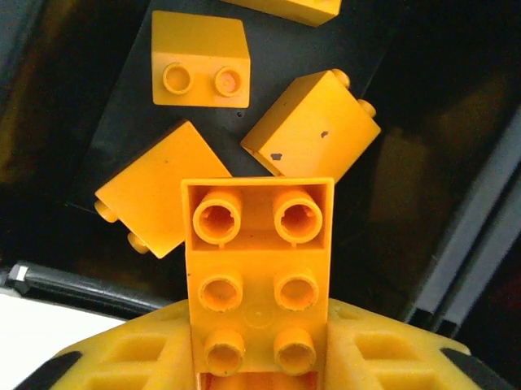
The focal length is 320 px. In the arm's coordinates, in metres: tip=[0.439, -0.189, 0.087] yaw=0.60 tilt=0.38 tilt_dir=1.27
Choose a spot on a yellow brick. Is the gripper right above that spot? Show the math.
Yellow brick: at (257, 244)
Spot straight below the gripper: (258, 316)
Gap right in the image ≈ -0.005 m
Gap up in the image ≈ 0.029 m
Image right, in the arm's axes = (cos(yaw), sin(yaw)) = (cos(0.60), sin(0.60)) = (0.825, 0.565)
Image up, in the arm's axes = (-sin(yaw), cos(yaw)) = (-0.565, 0.825)
Move = gap right × image right + gap up × image up = -0.005 × (0.825, 0.565) + 0.029 × (-0.565, 0.825) = (-0.021, 0.021) m
Goal = tip + move = (0.439, -0.189) + (-0.021, 0.021) = (0.418, -0.168) m
Length of the move = √((-0.021)² + 0.021²) = 0.030 m
Lined up (within 0.02 m)? 0.030 ≥ 0.02, so no
